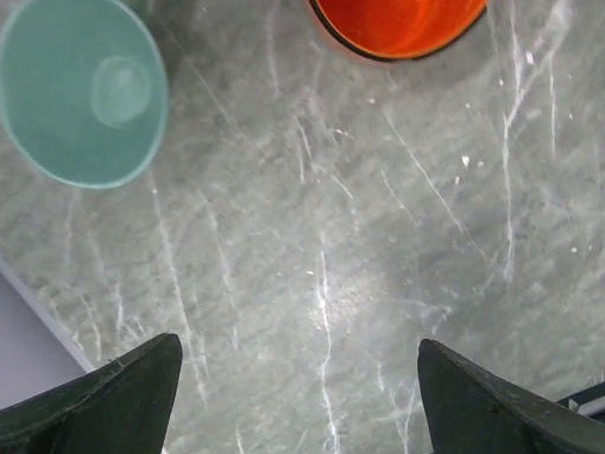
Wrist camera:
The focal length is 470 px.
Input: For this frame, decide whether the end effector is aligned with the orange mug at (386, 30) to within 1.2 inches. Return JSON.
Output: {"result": false}
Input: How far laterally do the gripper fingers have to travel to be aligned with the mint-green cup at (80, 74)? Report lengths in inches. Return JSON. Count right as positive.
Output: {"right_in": -5.3}
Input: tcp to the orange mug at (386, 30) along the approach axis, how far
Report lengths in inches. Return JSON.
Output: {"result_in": 8.1}
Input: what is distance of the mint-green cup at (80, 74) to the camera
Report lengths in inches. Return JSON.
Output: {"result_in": 10.8}
